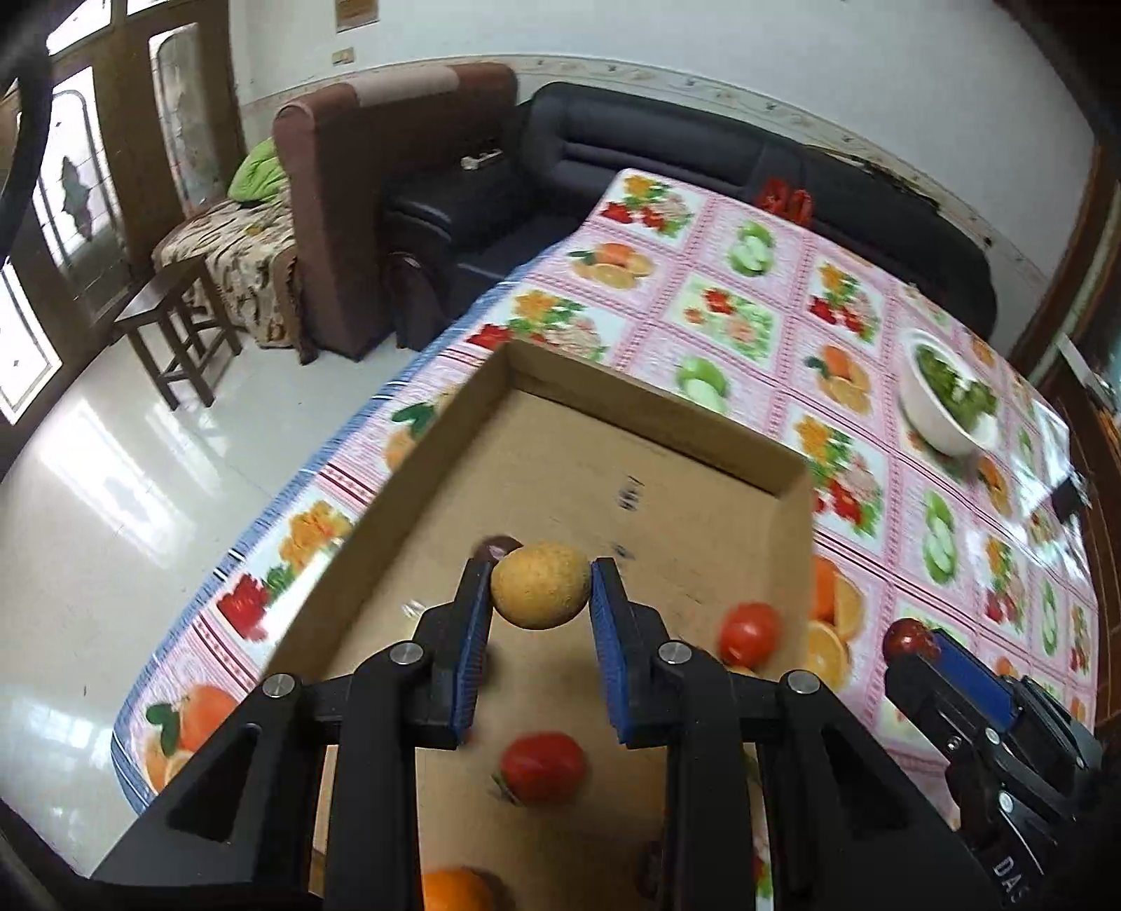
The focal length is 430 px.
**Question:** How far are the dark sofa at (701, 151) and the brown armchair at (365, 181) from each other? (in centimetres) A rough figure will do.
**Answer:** 102

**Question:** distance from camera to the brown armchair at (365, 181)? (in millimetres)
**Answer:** 964

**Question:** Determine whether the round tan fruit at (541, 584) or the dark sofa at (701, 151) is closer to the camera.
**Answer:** round tan fruit

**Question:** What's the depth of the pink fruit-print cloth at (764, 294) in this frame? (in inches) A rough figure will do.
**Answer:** 15

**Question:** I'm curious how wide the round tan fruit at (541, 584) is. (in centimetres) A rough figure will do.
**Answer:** 3

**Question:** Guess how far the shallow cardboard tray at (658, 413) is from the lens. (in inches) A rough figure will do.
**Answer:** 10

